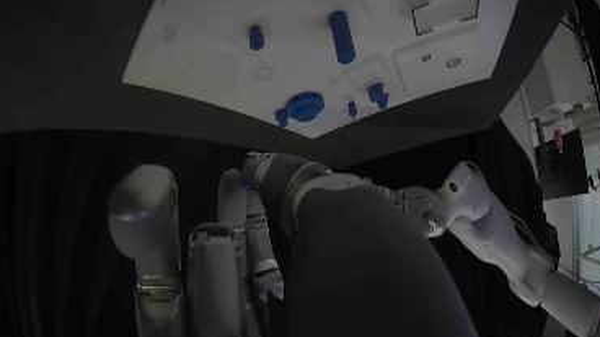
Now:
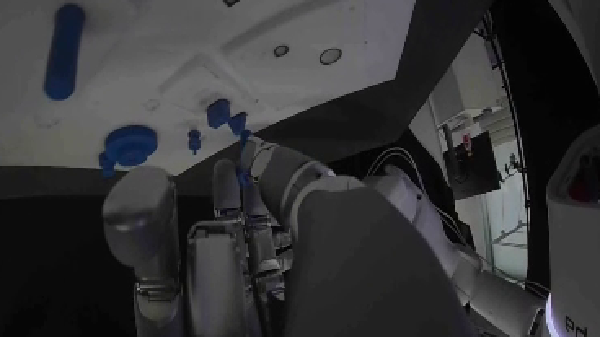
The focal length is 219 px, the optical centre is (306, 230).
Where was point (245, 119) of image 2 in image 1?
[387, 98]
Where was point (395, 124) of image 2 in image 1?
[490, 113]
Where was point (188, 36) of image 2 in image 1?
[378, 43]
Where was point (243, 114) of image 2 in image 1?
[387, 95]
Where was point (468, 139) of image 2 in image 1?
[559, 135]
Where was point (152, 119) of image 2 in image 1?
[327, 90]
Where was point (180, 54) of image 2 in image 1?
[369, 52]
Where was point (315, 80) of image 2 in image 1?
[440, 76]
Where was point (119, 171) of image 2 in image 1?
[280, 127]
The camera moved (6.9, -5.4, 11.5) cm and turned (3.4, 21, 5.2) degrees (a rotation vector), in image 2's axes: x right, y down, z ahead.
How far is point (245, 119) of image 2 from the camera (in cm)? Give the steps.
Same point in image 1: (387, 98)
Lens distortion: too large to triangulate
Depth by eye ≈ 24.7 cm
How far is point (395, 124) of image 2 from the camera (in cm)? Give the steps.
Same point in image 1: (490, 113)
Lens distortion: too large to triangulate
Depth by eye ≈ 47.3 cm
